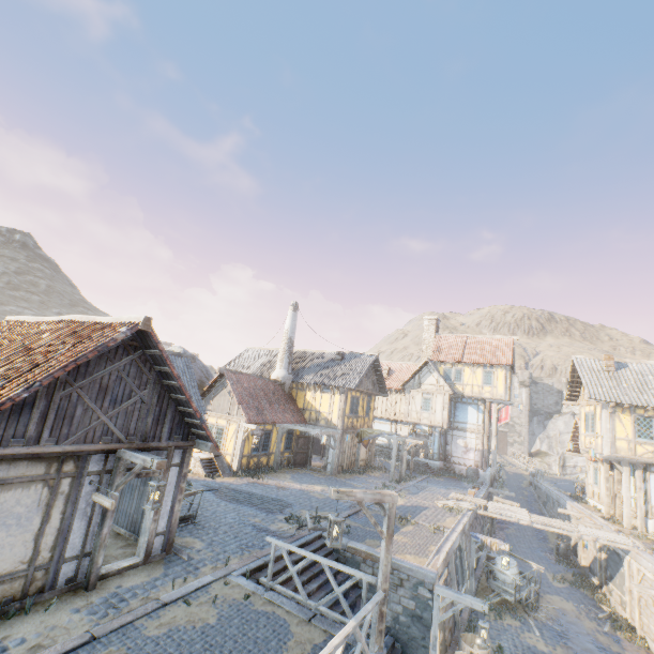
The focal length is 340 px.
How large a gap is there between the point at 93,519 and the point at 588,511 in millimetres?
27277

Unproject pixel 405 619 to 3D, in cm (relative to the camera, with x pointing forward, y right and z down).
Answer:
(1068, 246, 922)

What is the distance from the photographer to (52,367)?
6554 millimetres

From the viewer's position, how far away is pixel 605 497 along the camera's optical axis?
846 inches

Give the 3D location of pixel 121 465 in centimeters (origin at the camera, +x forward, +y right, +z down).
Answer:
(805, -483, 327)

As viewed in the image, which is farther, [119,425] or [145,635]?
[119,425]

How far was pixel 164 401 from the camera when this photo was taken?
29.6ft

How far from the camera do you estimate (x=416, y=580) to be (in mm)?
10800

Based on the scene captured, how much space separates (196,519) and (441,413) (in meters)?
23.6

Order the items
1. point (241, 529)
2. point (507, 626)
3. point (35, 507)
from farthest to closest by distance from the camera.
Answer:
1. point (507, 626)
2. point (241, 529)
3. point (35, 507)

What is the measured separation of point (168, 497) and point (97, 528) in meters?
1.81

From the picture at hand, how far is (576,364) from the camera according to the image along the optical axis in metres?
22.3

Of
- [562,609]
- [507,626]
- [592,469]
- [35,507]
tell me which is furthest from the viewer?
[592,469]

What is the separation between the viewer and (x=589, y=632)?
14.6m

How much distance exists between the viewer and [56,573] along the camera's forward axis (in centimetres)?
720

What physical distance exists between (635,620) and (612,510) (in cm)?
950

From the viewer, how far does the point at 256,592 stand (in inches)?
327

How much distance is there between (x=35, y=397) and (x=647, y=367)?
29.4m

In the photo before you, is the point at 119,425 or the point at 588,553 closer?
the point at 119,425

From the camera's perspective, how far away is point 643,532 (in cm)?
1836

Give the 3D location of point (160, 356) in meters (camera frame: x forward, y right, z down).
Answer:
(8.39, -4.08, 0.76)

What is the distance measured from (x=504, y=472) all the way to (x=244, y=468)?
110 feet

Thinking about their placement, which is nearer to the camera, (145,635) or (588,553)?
(145,635)
